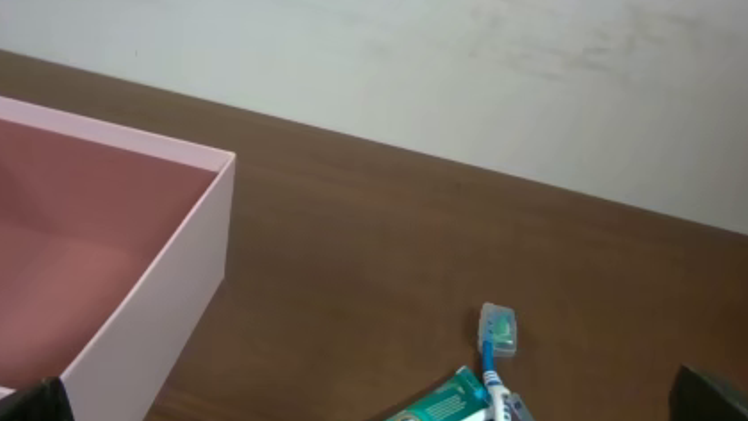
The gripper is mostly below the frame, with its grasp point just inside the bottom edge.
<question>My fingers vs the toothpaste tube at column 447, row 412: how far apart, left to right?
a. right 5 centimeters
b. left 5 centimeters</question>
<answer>a</answer>
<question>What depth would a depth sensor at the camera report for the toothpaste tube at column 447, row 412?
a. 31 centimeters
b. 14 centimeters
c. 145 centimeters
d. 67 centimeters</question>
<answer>a</answer>
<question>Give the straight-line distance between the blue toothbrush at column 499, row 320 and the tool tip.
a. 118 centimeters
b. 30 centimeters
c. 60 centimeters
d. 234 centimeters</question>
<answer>b</answer>
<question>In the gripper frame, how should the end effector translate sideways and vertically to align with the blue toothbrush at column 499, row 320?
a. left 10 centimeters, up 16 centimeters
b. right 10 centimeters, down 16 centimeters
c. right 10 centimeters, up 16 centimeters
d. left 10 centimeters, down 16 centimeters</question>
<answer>b</answer>
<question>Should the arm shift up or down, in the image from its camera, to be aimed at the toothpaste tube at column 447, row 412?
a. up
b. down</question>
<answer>b</answer>
